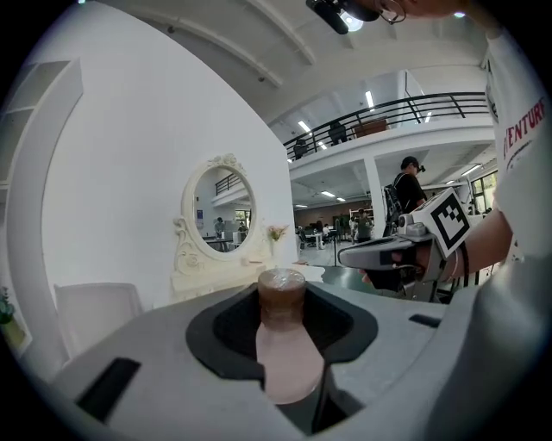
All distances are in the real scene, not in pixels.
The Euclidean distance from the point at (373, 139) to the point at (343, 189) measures 2.72 m.
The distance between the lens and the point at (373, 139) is 2.15 m.
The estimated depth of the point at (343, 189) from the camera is 4.75 m.
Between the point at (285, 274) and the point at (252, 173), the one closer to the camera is the point at (285, 274).
